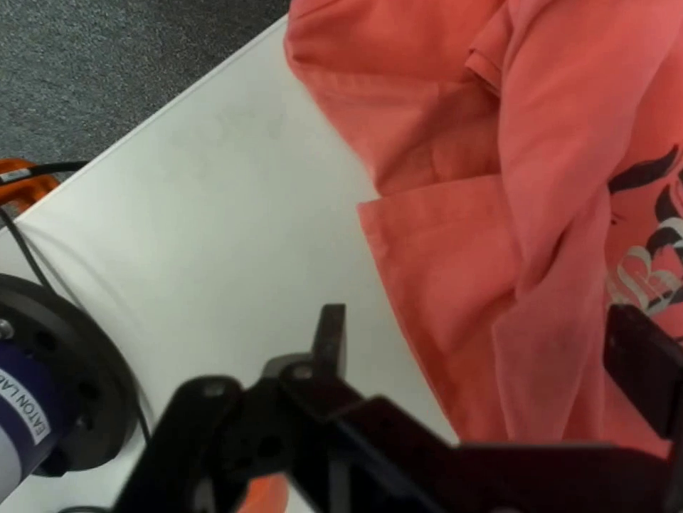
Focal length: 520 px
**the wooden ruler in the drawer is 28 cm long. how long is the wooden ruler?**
the wooden ruler is 28 cm long.

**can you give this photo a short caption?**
crumpled coral shirt beside a robot gripper

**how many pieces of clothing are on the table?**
just one

**Please estimate how far the spot at pixel (83, 205) lies from the white table seen at (221, 234). Use meters. Reply in plain English.**
The segment joining the spot at pixel (83, 205) and the white table seen at (221, 234) has a length of 0.082 m.

**How much distance separates the camera from the spot at pixel (83, 205)? Use meters. Reply in plain English.**
The camera is separated from the spot at pixel (83, 205) by 0.307 m.

**Which is closer to where the photo was taken from, the white table seen at (221, 234) or the spot at pixel (435, 263)? Reply in plain English.**
Of the spot at pixel (435, 263) and the white table seen at (221, 234), the one nearer the lens is the spot at pixel (435, 263).

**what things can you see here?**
there's a coral-coloured piece of clothing on a white table, black gripper parts, a round black base with a cable, an orange clamp-like thing and grey carpet.

